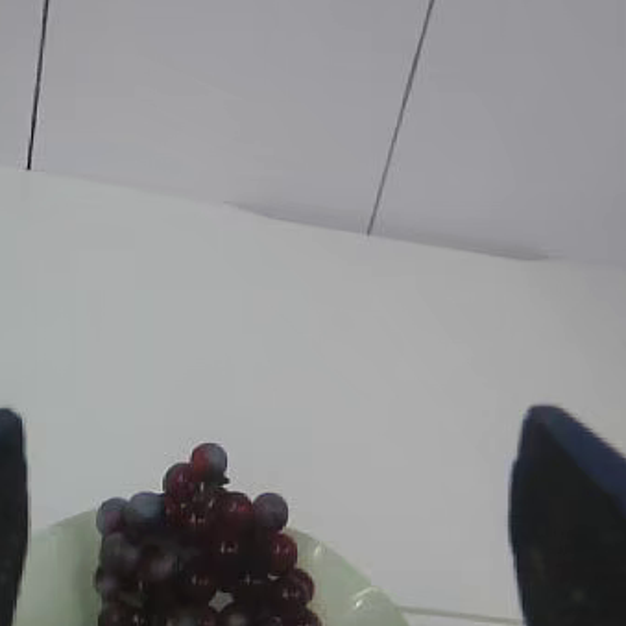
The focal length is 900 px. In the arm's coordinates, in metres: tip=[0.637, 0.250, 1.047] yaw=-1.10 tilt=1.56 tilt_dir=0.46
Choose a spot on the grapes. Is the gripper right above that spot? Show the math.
Grapes: at (215, 577)
Going straight down, the gripper lands: below the picture
Gap right in the picture ≈ 0.027 m
Gap up in the picture ≈ 0.205 m
Picture right, in the arm's axes = (cos(yaw), sin(yaw)) = (cos(-1.10), sin(-1.10)) = (0.454, -0.891)
Picture up, in the arm's axes = (-sin(yaw), cos(yaw)) = (0.891, 0.454)
Move = gap right × picture right + gap up × picture up = 0.027 × (0.454, -0.891) + 0.205 × (0.891, 0.454) = (0.195, 0.069) m
New position = tip + move = (0.637, 0.250) + (0.195, 0.069) = (0.832, 0.319) m
Length of the move = √(0.195² + 0.069²) = 0.207 m
Lined up (within 0.02 m)? 0.207 ≥ 0.02, so no
